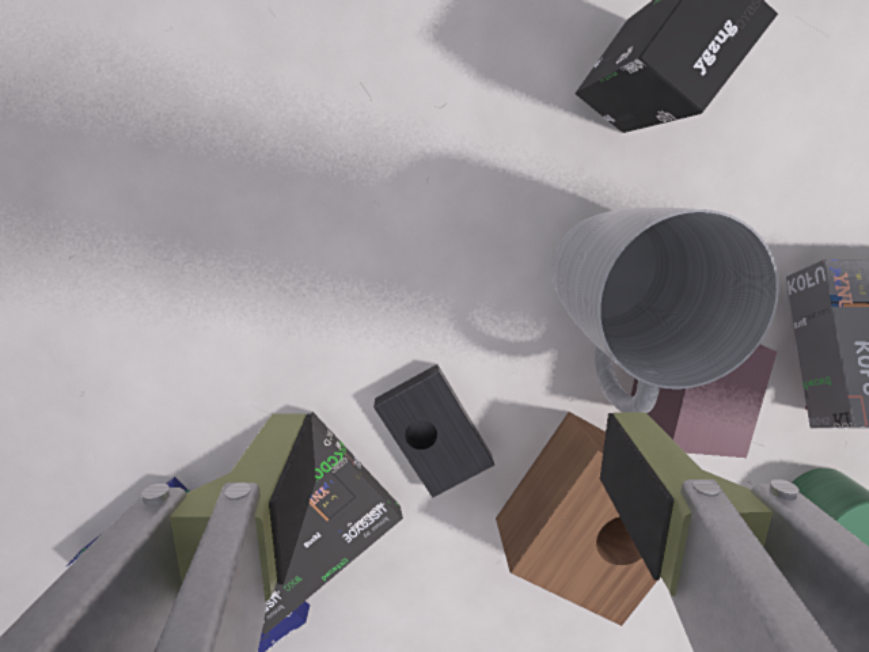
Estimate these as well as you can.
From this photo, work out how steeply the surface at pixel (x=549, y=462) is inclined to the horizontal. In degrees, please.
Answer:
90°
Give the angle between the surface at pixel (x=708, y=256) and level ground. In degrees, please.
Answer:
87°
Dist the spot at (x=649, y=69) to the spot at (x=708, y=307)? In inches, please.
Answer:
5 inches
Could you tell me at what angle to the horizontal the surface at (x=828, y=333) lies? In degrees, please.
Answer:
90°
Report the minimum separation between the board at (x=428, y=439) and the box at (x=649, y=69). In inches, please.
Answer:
7 inches
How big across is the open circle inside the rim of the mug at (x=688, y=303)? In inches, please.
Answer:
3 inches
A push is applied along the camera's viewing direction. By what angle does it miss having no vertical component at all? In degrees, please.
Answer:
75°
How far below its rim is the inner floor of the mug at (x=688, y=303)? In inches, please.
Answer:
4 inches
